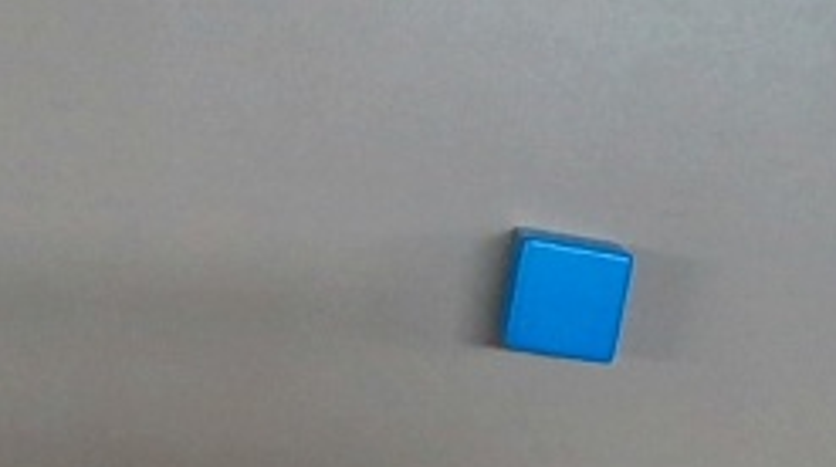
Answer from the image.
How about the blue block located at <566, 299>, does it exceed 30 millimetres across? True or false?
true
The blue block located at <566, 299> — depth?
578 millimetres
